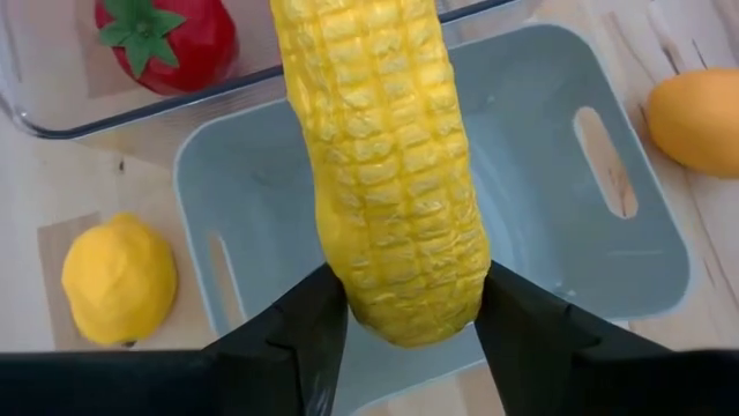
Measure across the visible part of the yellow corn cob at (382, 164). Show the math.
Actual size ~ 3.4 cm
Edge pixels: (314, 179), (466, 147)
Size in pixels = sqrt((466 - 314)**2 + (179 - 147)**2) = 155 px
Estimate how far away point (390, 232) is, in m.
0.082
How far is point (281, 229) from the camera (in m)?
0.228
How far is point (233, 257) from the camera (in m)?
0.184
